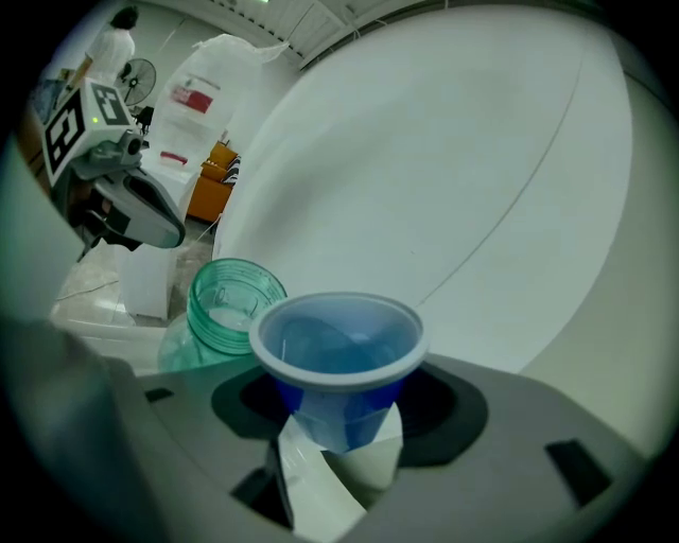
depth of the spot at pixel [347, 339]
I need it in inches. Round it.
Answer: The spot at pixel [347, 339] sits about 4 inches away.
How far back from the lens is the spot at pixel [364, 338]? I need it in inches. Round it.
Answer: Roughly 4 inches.
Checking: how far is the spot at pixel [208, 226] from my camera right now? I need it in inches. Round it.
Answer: About 55 inches from the camera.
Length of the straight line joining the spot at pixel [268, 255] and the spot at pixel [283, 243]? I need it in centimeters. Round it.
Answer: Just about 6 centimeters.
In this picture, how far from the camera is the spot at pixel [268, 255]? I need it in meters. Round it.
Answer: Maybe 0.34 meters.
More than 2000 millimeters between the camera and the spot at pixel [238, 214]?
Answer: No.
